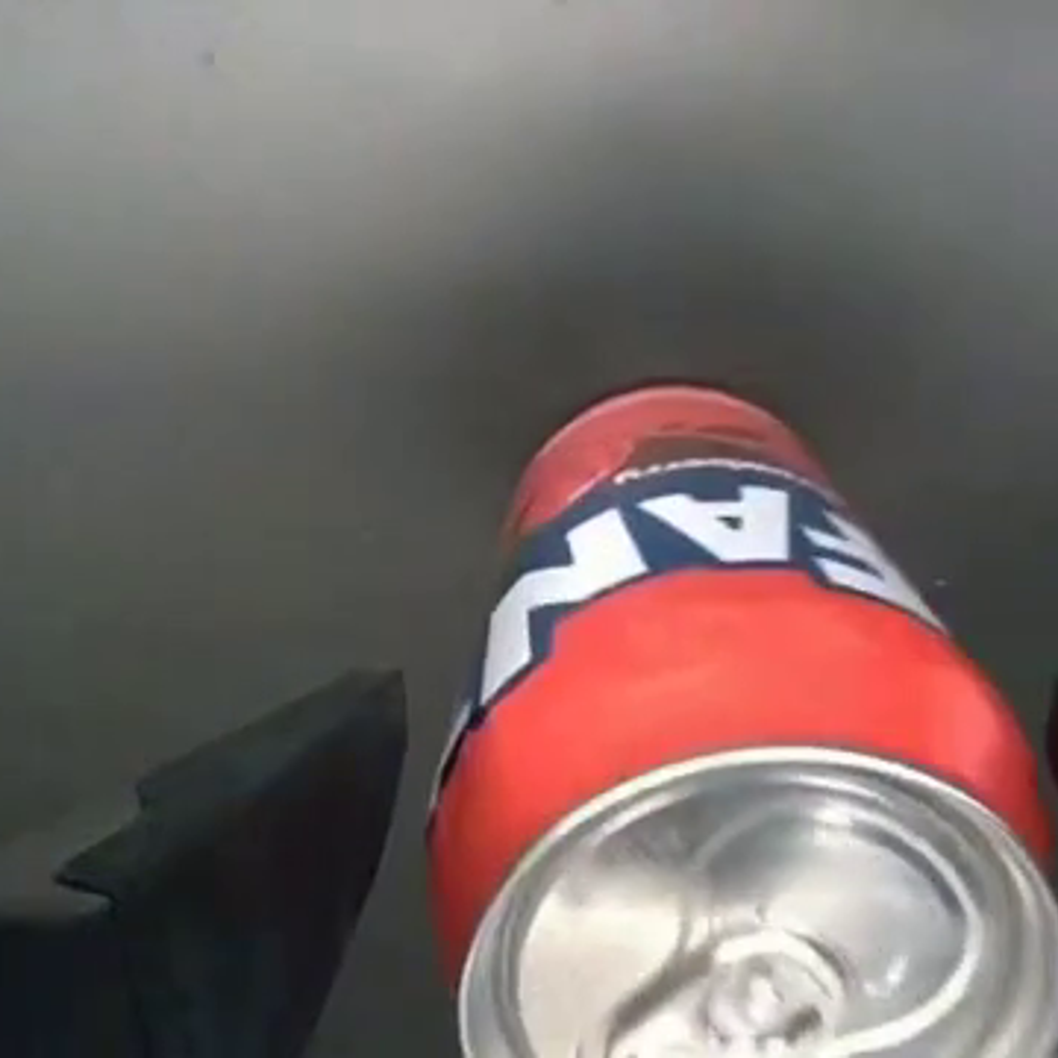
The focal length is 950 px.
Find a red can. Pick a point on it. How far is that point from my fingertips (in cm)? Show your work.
Where the fingertips would meet: pixel (733, 695), depth ≈ 10.9 cm
Red can: pixel (709, 662), depth ≈ 8.9 cm
Forward = object depth − fingertip depth = 8.9 − 10.9 = -2.0 cm
Right of the fingertips ≈ -0.4 cm
Down from the fingertips ≈ -0.6 cm
Distance = √(forward² + right² + down²) = √((-2.0)² + (-0.4)² + (-0.6)²) = 2.1 cm
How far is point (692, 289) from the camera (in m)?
0.18
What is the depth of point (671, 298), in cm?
18.4
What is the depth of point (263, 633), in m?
0.21
